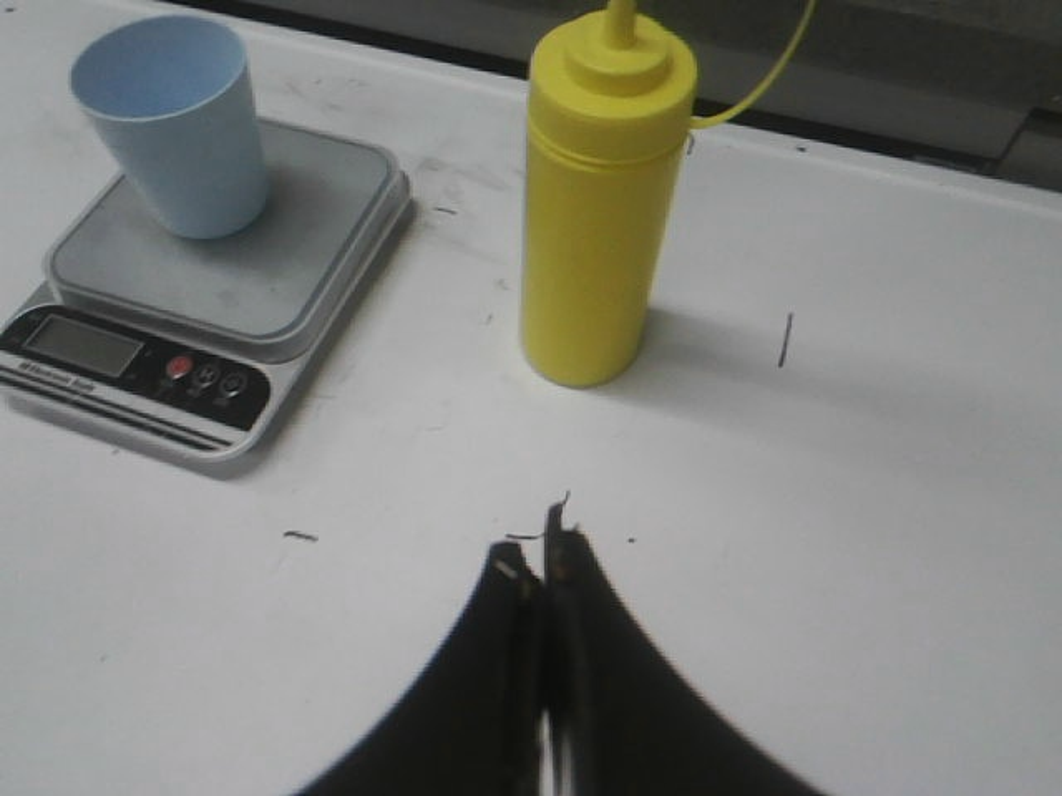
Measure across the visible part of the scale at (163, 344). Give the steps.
Real span ≈ 14.9 cm
Edge pixels: (85, 211), (323, 351)
Span in the image = √((323 - 85)² + (351 - 211)²) = 276 px
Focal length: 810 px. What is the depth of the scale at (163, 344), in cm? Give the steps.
Depth = focal length × real span / span in the image = 810 × 14.9 / 276 = 43.7 cm
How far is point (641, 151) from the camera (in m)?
0.294
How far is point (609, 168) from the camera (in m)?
0.298
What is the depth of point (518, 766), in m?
0.065
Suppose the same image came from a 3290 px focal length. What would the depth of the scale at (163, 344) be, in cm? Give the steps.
Depth = focal length × real span / span in the image = 3290 × 14.9 / 276 = 177.6 cm
